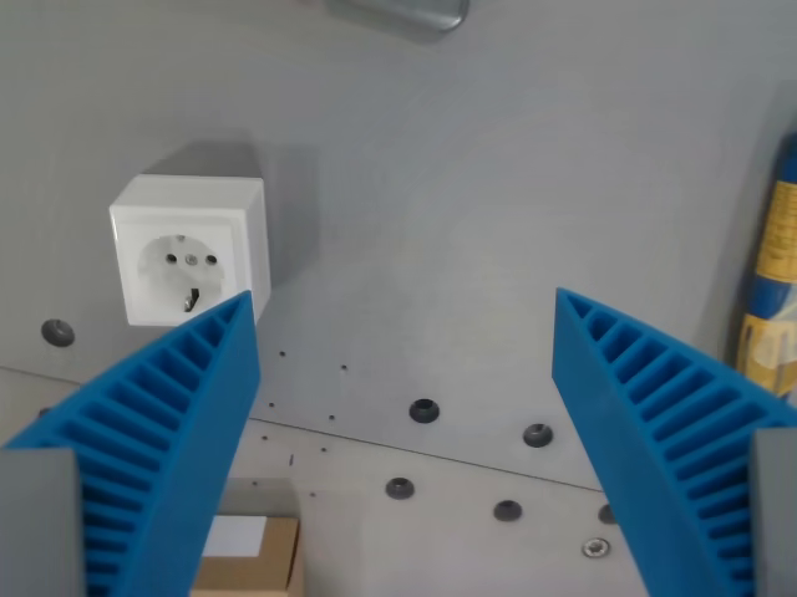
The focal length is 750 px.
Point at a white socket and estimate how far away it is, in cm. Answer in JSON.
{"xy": [189, 233], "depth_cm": 34.4}
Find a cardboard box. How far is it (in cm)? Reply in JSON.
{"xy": [272, 572], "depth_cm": 43.7}
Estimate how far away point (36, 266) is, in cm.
40.6
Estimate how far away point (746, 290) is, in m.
0.409
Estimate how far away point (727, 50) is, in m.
0.352
